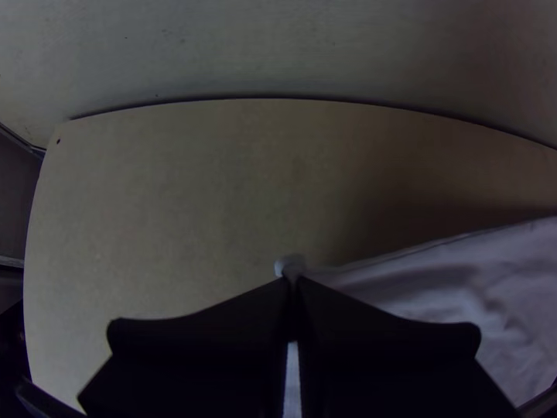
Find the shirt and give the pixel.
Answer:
[535,271]

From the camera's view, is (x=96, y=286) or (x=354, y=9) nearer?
(x=354, y=9)

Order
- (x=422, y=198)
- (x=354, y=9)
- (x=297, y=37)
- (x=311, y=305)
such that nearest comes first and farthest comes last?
(x=311, y=305), (x=354, y=9), (x=297, y=37), (x=422, y=198)

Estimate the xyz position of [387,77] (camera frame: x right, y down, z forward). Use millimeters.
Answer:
(95, -118, 201)

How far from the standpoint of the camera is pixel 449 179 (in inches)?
7.95

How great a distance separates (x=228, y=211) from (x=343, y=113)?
0.424 ft

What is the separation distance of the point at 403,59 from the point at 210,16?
0.156 metres

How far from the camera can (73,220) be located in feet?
0.688

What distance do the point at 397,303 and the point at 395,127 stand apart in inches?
5.97

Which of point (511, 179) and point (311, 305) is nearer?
point (311, 305)

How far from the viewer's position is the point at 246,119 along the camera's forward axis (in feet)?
0.728

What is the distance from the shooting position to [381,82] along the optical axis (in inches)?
8.26

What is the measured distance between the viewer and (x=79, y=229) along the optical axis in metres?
0.206

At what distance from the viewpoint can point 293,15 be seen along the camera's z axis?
0.507 ft

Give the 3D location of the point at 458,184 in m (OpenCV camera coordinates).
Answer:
(0.161, -0.023, 0.201)

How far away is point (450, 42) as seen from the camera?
147 mm

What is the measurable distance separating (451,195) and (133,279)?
27.7 centimetres

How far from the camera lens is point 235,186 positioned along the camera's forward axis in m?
0.206
